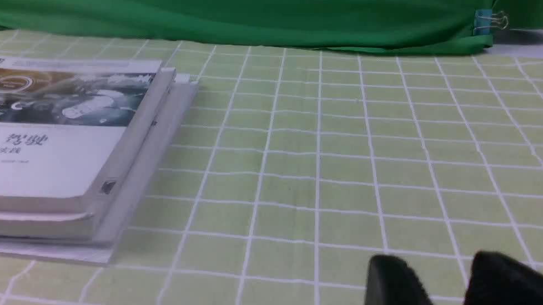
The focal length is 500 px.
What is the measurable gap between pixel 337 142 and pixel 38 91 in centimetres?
27.2

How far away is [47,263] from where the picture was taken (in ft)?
1.035

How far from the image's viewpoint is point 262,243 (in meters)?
0.343

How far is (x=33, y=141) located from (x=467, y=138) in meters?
0.374

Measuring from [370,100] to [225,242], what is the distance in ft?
0.858

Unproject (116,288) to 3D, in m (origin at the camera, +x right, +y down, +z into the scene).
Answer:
(-0.095, 0.083, 0.303)

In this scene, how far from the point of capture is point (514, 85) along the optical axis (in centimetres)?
57.7

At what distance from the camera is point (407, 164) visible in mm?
435

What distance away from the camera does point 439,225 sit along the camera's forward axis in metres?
0.370

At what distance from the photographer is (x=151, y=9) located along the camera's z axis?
651 mm

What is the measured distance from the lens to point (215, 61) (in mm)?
601

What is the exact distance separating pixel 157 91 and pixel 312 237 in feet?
0.702

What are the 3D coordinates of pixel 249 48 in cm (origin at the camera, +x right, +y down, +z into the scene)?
(-2.8, -13.2, 63.8)

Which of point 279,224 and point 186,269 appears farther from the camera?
point 279,224

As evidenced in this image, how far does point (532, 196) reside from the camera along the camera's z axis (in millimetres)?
407

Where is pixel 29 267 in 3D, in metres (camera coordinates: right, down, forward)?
(-0.153, 0.073, 0.312)

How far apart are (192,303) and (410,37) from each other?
461mm

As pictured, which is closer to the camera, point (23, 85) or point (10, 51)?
point (23, 85)

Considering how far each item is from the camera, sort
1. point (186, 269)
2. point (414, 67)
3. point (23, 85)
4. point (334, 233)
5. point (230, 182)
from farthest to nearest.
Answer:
point (414, 67), point (23, 85), point (230, 182), point (334, 233), point (186, 269)

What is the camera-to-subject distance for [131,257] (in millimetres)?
324

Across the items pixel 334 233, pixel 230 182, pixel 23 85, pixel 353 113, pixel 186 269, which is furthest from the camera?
pixel 353 113

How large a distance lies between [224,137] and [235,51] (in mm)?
204

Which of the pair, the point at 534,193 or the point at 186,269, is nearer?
the point at 186,269
